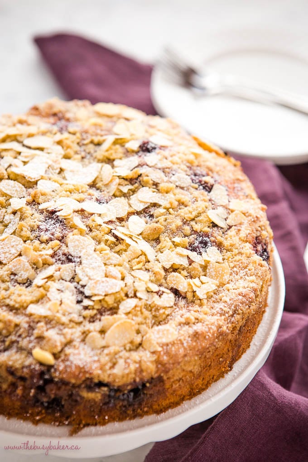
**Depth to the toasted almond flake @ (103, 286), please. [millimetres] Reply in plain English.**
The toasted almond flake @ (103, 286) sits 346 millimetres from the camera.

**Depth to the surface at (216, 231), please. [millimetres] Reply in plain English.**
The surface at (216, 231) sits 384 millimetres from the camera.

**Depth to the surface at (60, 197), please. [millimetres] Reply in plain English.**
The surface at (60, 197) sits 384 millimetres from the camera.

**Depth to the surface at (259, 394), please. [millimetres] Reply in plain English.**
The surface at (259, 394) sits 390 millimetres from the camera.

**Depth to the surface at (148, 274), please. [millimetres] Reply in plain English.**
The surface at (148, 274) sits 356 millimetres from the camera.

